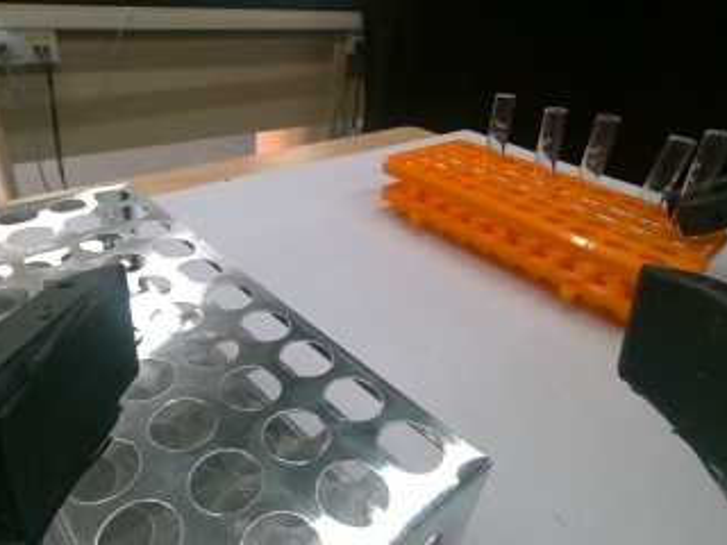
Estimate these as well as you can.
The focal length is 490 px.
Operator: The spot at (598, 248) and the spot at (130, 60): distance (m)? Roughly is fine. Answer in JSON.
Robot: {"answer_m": 1.51}
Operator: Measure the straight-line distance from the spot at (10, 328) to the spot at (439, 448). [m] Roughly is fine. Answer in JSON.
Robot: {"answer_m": 0.12}
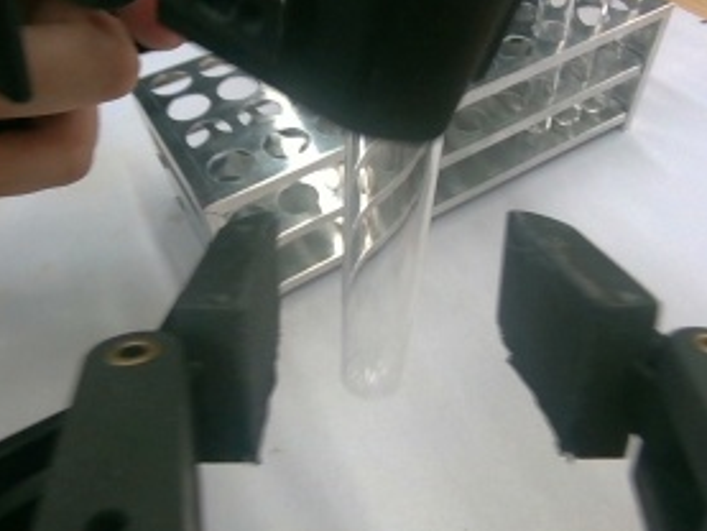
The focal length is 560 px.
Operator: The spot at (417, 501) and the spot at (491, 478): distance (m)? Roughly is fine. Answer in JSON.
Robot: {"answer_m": 0.03}
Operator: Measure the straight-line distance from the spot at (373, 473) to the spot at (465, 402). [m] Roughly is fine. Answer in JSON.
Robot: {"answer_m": 0.05}
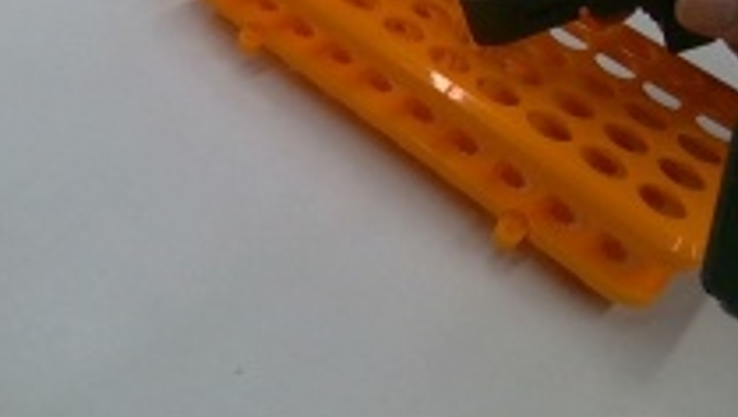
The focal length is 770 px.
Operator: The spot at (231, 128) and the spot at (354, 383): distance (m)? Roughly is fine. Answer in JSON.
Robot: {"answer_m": 0.12}
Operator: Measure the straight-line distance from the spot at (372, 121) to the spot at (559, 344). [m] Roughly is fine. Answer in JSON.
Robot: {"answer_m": 0.11}
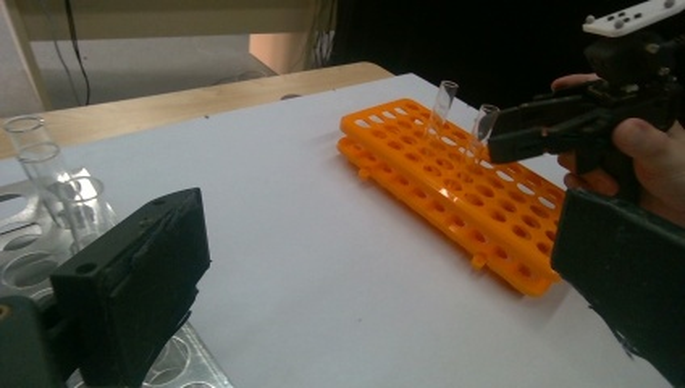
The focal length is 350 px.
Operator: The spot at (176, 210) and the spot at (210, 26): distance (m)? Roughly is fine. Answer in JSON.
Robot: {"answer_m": 1.70}
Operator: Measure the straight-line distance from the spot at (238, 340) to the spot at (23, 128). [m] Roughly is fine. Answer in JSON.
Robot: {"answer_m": 0.16}
